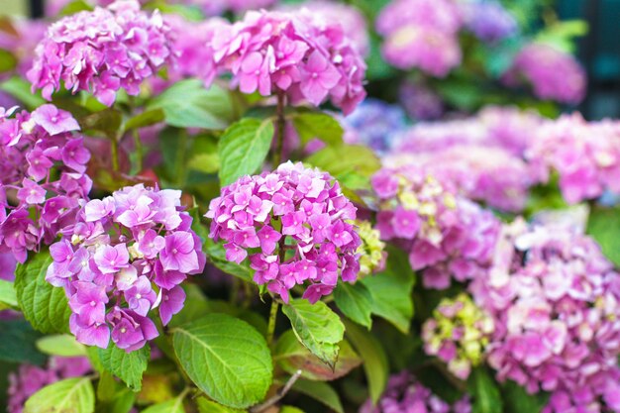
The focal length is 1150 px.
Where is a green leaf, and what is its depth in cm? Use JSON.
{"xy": [225, 359], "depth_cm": 95.4}
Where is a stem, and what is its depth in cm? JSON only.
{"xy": [279, 129], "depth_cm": 111.9}
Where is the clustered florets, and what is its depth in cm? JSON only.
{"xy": [125, 264], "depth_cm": 86.4}
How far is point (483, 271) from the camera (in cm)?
118.2
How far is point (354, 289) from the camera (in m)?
1.008
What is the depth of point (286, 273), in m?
0.890
